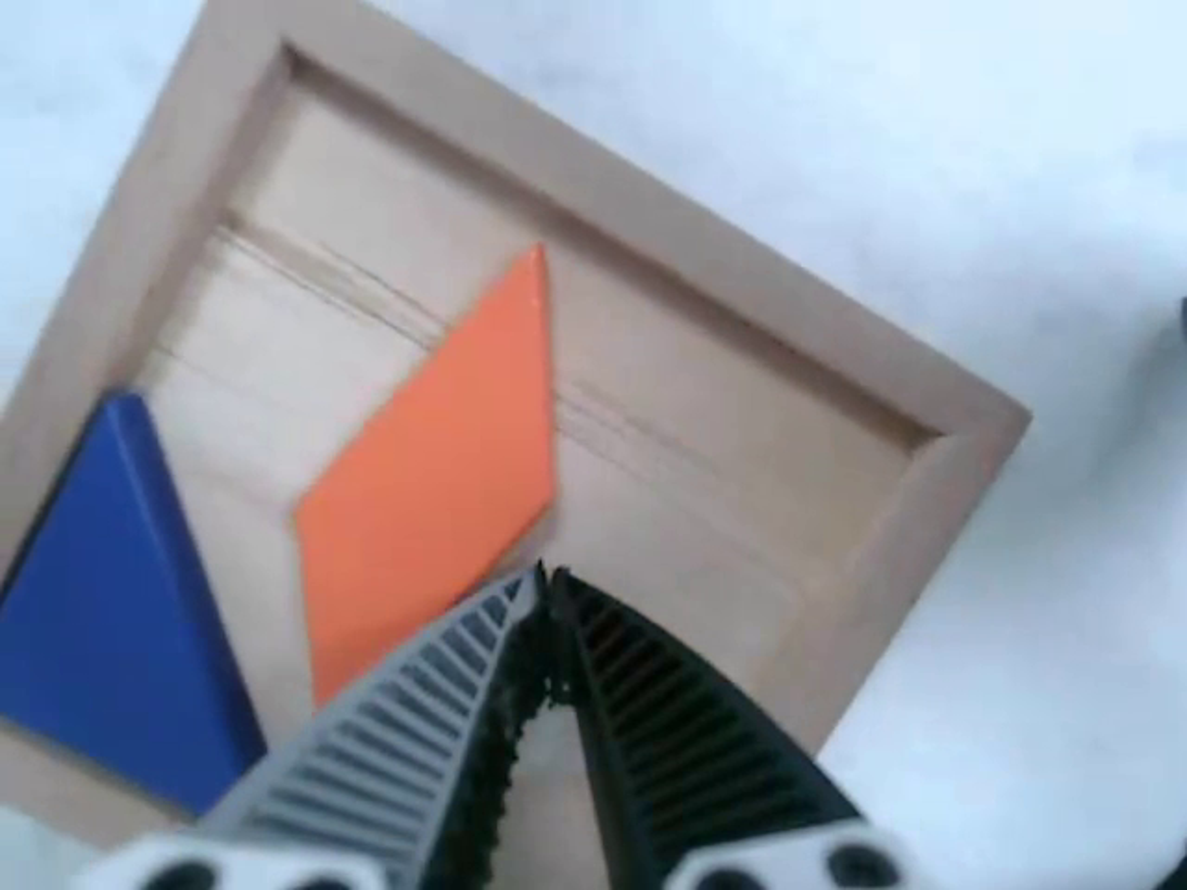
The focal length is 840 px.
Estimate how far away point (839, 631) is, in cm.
12.3
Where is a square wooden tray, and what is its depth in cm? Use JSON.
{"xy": [872, 397], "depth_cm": 11.6}
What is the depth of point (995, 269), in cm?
11.8
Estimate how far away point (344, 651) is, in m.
0.12
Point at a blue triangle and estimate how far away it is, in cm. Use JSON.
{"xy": [102, 622], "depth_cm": 11.9}
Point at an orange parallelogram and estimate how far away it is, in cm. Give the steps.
Pixel: (436, 490)
Edges: (368, 419), (511, 548)
Size in pixels = √((511 − 368)² + (548 − 419)²) = 193 px
Actual size ≈ 2.8 cm
Depth = focal length × actual size ÷ size in pixels = 840 × 2.8 ÷ 193 = 12.2 cm
